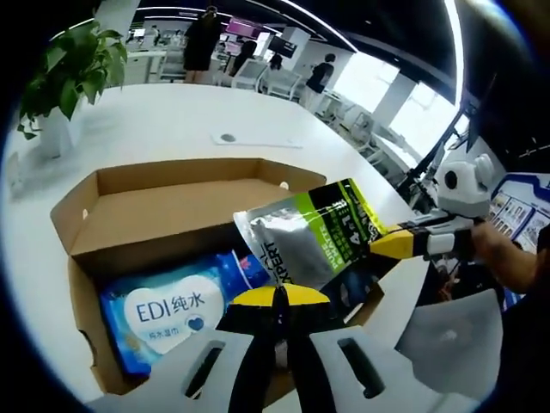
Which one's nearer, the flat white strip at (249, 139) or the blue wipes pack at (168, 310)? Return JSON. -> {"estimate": "blue wipes pack"}
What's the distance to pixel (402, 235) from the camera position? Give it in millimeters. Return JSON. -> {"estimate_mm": 150}
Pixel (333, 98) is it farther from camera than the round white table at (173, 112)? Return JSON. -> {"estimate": true}
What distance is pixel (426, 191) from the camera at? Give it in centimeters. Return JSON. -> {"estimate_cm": 69.4}
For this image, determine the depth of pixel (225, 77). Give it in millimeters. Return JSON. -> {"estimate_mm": 1976}
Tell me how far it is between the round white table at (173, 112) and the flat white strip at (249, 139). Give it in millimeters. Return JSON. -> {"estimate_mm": 270}
